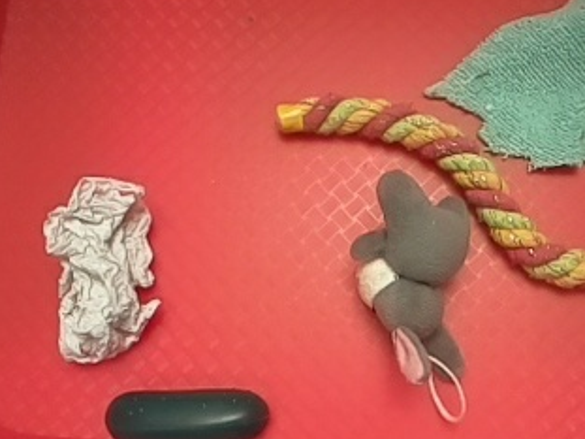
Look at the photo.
(1) If I'm looking through this camera, how far away is point (142, 242), in inches? Tell me briefly.
Solution: Around 11.3 inches.
(2) how far away is the white paper @ (102, 272) from the camera in this shot
Measure in inches. Answer in a sentence.
Solution: I'd say 10.3 inches.
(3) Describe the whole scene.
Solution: Several items are spread out on a red textured surface. There is a crumpled piece of white paper, a grey plush toy with a loop, a multicoloured twisted rope, a teal cloth in the top right corner and a dark, rounded object at the bottom.
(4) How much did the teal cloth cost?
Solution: Can't tell from the photo
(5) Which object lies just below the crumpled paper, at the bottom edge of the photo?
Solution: A dark, rounded, elongated object
